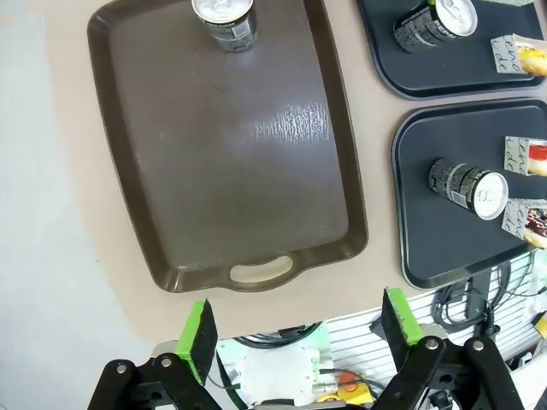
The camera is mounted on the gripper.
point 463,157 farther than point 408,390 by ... 12.0 in
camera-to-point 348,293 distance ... 17.0 in
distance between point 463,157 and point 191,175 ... 14.6 in
